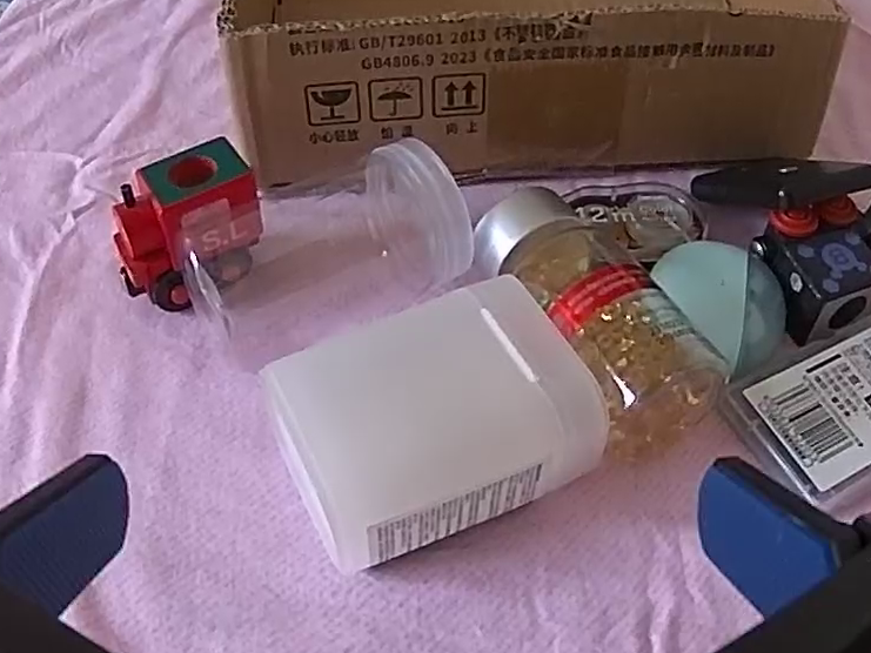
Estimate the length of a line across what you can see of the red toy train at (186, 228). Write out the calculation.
Actual size ≈ 5.3 cm
Opposite edges: (118, 256), (259, 200)
Size in pixels = √((259 - 118)² + (256 - 200)²) = 152 px
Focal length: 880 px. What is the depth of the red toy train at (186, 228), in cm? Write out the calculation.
Depth = focal length · actual size / size in pixels = 880 · 5.3 / 152 = 30.7 cm
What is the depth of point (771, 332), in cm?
27.7
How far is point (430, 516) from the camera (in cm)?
22.0
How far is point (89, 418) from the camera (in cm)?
27.3
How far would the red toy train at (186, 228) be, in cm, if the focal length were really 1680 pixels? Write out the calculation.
Depth = focal length · actual size / size in pixels = 1680 · 5.3 / 152 = 58.6 cm
